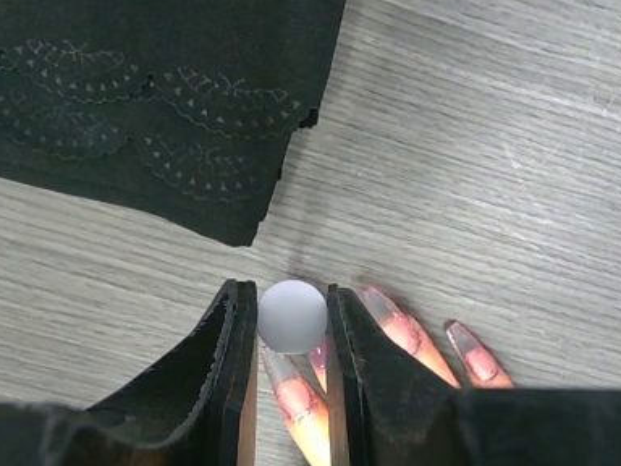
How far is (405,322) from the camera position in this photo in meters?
0.183

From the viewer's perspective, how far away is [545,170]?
6.67 inches

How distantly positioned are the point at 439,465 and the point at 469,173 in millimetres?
138

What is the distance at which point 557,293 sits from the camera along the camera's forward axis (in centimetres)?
18.8

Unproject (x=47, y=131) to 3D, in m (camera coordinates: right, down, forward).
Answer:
(-0.064, -0.025, 0.152)

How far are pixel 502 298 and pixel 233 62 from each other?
10.6 centimetres

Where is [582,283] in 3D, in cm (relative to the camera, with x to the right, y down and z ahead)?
(8.0, 1.5, 18.7)

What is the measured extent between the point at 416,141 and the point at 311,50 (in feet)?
0.136

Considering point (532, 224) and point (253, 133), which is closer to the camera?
point (253, 133)

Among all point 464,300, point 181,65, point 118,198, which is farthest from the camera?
point 464,300

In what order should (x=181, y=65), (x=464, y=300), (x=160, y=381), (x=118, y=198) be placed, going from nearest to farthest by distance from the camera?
(x=160, y=381) → (x=181, y=65) → (x=118, y=198) → (x=464, y=300)

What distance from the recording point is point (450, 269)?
0.185m

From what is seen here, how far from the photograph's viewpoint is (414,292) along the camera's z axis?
18.9cm

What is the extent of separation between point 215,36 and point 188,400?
8.7cm

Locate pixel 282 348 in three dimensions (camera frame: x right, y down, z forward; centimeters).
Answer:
(-0.7, 2.8, 15.3)

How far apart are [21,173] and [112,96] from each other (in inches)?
1.35

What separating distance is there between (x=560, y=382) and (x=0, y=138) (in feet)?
0.588

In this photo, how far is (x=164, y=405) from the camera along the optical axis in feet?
0.260

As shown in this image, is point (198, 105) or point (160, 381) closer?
point (160, 381)

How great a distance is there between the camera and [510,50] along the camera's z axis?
0.507ft

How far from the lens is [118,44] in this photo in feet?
0.470

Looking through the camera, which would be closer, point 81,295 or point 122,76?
point 122,76

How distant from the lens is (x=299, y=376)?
0.185 m
